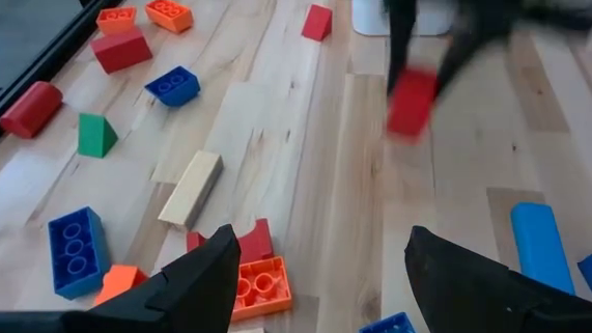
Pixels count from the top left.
Q: Rotate the picture 270 degrees clockwise. Does the orange block @ (262, 288) end up below or above the blue block @ (78, 245)?
A: above
Q: After turning the printed photo 360 degrees, which side of the blue brick @ (175, 86) is the blue block @ (78, 245) on, right or left?
A: left
Q: Which of the two gets the larger horizontal pixel coordinate, the red curved block @ (25, 117) or the blue brick @ (175, 86)?
A: the blue brick
Q: Should a planner that only sees the right half of the picture be able to grasp the red curved block @ (25, 117)?
A: no
Q: Judging sizes from this photo as if everything were the same distance away, would you overestimate or underestimate the size of the orange block @ (262, 288) relative to the blue brick @ (175, 86)?
A: overestimate
